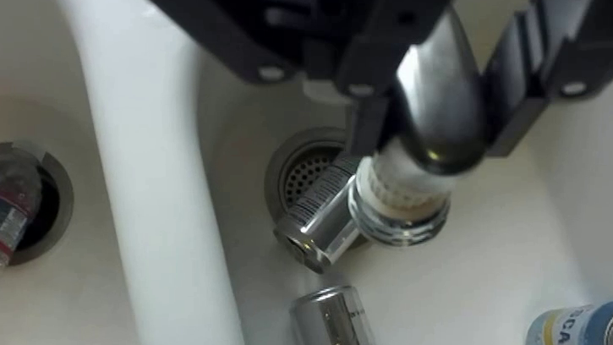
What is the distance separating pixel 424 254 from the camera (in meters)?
0.381

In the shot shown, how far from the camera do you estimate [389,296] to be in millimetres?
372

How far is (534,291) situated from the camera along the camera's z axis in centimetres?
38.8

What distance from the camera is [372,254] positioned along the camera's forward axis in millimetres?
375

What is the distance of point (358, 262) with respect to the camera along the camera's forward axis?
373 mm
